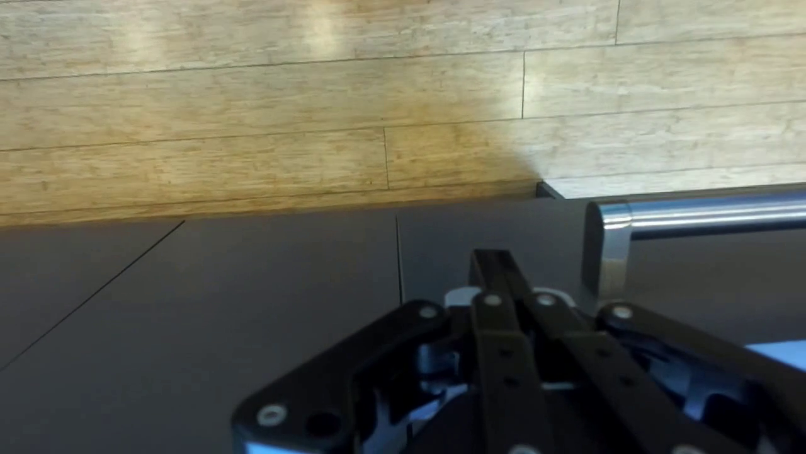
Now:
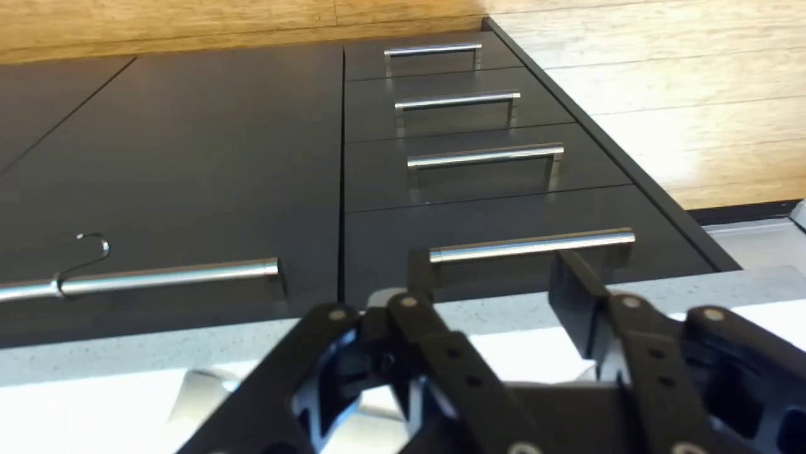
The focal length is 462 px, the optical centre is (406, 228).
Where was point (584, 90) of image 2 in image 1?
hidden
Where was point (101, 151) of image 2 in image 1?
[122, 340]
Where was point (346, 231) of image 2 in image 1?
out of view
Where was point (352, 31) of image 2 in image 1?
[403, 194]
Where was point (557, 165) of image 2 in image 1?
hidden
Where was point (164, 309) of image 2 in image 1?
out of view
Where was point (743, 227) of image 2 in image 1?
out of view
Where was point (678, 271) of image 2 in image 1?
out of view
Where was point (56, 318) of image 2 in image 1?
out of view
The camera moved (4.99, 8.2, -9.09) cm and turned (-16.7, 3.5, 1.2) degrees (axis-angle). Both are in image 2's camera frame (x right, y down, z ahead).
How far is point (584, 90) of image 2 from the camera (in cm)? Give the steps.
In image 1: hidden, so can't triangulate
Depth: about 121.0 cm
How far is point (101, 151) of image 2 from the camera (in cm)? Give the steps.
In image 1: (122, 340)
Lens distortion: small
Without the rotation = (122, 340) rotated by (16.7, -3.5, -1.2) degrees = (92, 211)
Parallax in y = 211 - 151 = 60 px
Pixels from centre = 211 - 228 = -17 px
Depth = (focal length * move down - pixels from centre * move ahead) / parallax = (462 * 8.2 - (-17) * (-9.09)) / 60 = (3788.4 - 154.53) / 60 = 3633.87 / 60 = 60.6 cm
